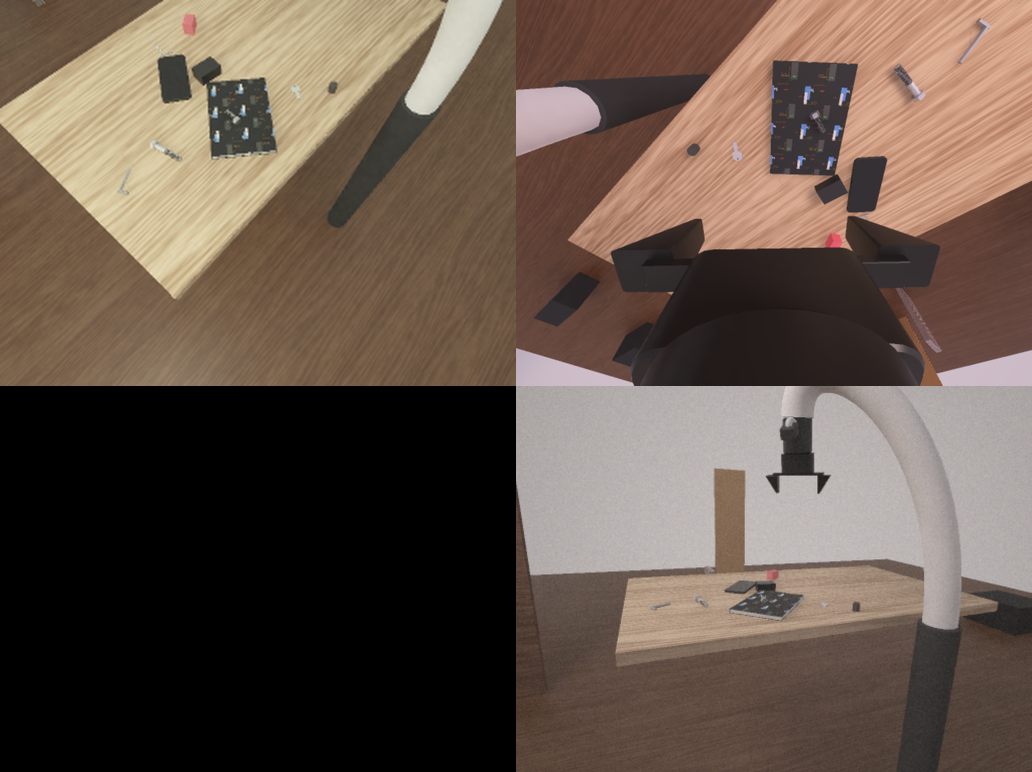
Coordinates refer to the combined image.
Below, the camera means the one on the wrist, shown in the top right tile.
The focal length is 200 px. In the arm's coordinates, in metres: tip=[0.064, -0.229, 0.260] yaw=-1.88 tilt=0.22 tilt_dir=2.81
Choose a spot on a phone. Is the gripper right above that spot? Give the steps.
Phone: at (866, 183)
Where the gripper would land: (773, 128)
Gap right in the image ≈ 0.205 m
Gap up in the image ≈ -0.127 m
Image right, in the arm's axes = (cos(yaw), sin(yaw)) = (cos(-1.88), sin(-1.88)) = (-0.304, -0.953)
Image up, in the arm's axes = (-sin(yaw), cos(yaw)) = (0.953, -0.304)
Move = gap right × image right + gap up × image up = 0.205 × (-0.304, -0.953) + (-0.127) × (0.953, -0.304) = (-0.183, -0.157) m
New position = tip + move = (0.064, -0.229) + (-0.183, -0.157) = (-0.119, -0.386) m
Distance to move = √((-0.183)² + (-0.157)²) = 0.241 m
Lined up (within 0.02 m)? 0.241 ≥ 0.02, so no
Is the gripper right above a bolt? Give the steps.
Bolt: at (817, 120)
Where the gripper would land: (773, 128)
Gap right in the image ≈ 0.081 m
Gap up in the image ≈ 0.014 m
Image right, in the arm's axes = (cos(yaw), sin(yaw)) = (cos(-1.88), sin(-1.88)) = (-0.304, -0.953)
Image up, in the arm's axes = (-sin(yaw), cos(yaw)) = (0.953, -0.304)
Move = gap right × image right + gap up × image up = 0.081 × (-0.304, -0.953) + 0.014 × (0.953, -0.304) = (-0.011, -0.081) m
New position = tip + move = (0.064, -0.229) + (-0.011, -0.081) = (0.053, -0.310) m
Distance to move = √((-0.011)² + (-0.081)²) = 0.082 m
Lined up (within 0.02 m)? 0.082 ≥ 0.02, so no
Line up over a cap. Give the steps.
Cap: at (693, 150)
Where the gripper would land: (773, 128)
Gap right in the image ≈ -0.158 m
Gap up in the image ≈ -0.037 m
Image right, in the arm's axes = (cos(yaw), sin(yaw)) = (cos(-1.88), sin(-1.88)) = (-0.304, -0.953)
Image up, in the arm's axes = (-sin(yaw), cos(yaw)) = (0.953, -0.304)
Move = gap right × image right + gap up × image up = -0.158 × (-0.304, -0.953) + (-0.037) × (0.953, -0.304) = (0.013, 0.162) m
New position = tip + move = (0.064, -0.229) + (0.013, 0.162) = (0.077, -0.067) m
Distance to move = √(0.013² + 0.162²) = 0.163 m
Lined up already (within 0.02 m)? 0.163 ≥ 0.02, so no
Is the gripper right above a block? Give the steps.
Block: at (830, 189)
Where the gripper would land: (773, 128)
Gap right in the image ≈ 0.122 m
Gap up in the image ≈ -0.129 m
Image right, in the arm's axes = (cos(yaw), sin(yaw)) = (cos(-1.88), sin(-1.88)) = (-0.304, -0.953)
Image up, in the arm's axes = (-sin(yaw), cos(yaw)) = (0.953, -0.304)
Move = gap right × image right + gap up × image up = 0.122 × (-0.304, -0.953) + (-0.129) × (0.953, -0.304) = (-0.160, -0.077) m
New position = tip + move = (0.064, -0.229) + (-0.160, -0.077) = (-0.096, -0.306) m
Distance to move = √((-0.160)² + (-0.077)²) = 0.178 m
Lined up (within 0.02 m)? 0.178 ≥ 0.02, so no
